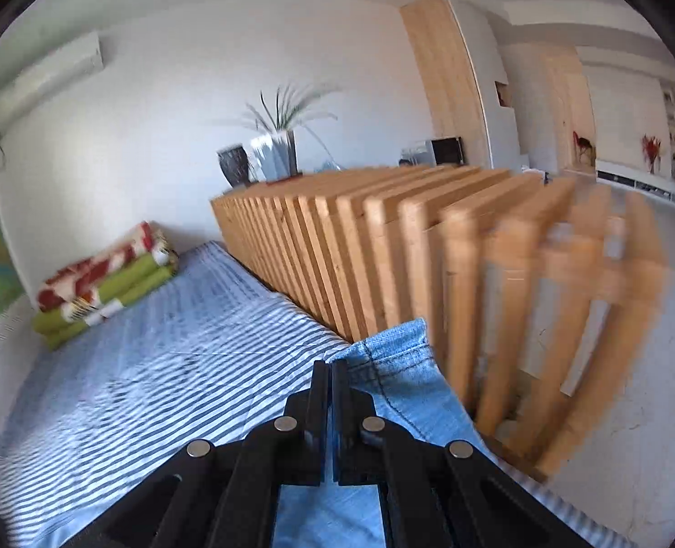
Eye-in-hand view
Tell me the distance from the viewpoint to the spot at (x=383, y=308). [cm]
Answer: 37.5 cm
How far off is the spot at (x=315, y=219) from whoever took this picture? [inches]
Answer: 16.4 in
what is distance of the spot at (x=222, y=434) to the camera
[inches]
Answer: 13.4 in
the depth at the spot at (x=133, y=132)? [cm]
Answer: 113.3 cm
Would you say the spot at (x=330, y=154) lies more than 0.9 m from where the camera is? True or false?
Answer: true
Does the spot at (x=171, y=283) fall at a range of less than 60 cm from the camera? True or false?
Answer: false
